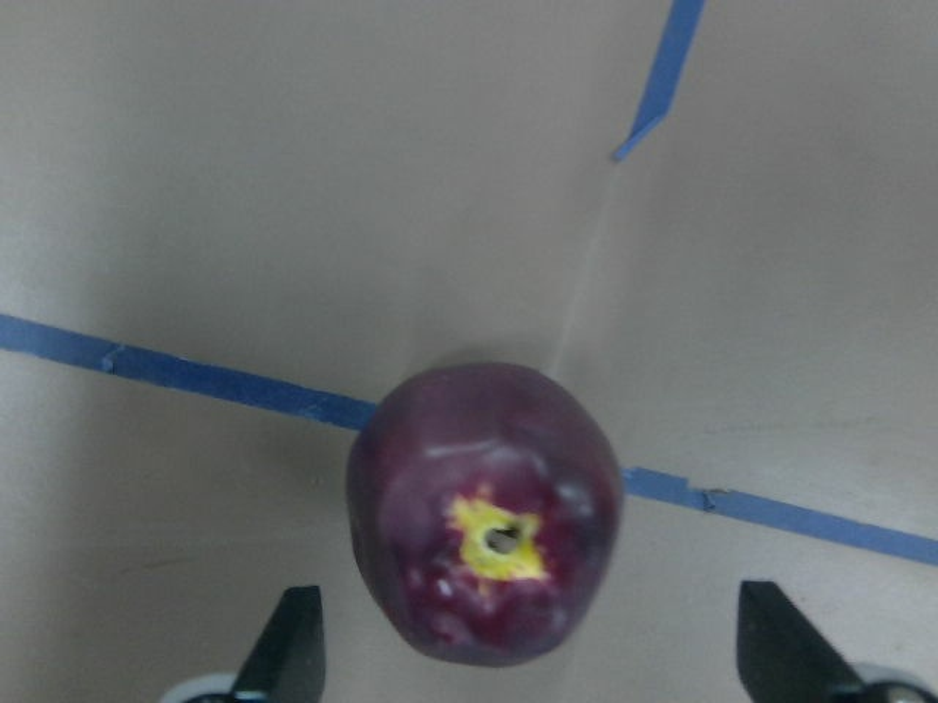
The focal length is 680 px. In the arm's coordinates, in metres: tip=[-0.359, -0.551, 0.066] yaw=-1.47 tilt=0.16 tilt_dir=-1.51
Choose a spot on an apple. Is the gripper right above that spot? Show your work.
Apple: pixel (484, 482)
Spot straight below the gripper: (525, 597)
Error right in the picture ~ -0.008 m
Error up in the picture ~ 0.028 m
Picture right, in the arm's axes = (cos(yaw), sin(yaw)) = (cos(-1.47), sin(-1.47)) = (0.101, -0.995)
Picture up, in the arm's axes = (-sin(yaw), cos(yaw)) = (0.995, 0.101)
Move = error right * picture right + error up * picture up = -0.008 * (0.101, -0.995) + 0.028 * (0.995, 0.101) = (0.027, 0.011) m
New position = tip + move = (-0.359, -0.551) + (0.027, 0.011) = (-0.332, -0.540) m
Distance to move = sqrt(0.027**2 + 0.011**2) = 0.029 m
Lined up (within 0.02 m)? 0.029 >= 0.02, so no
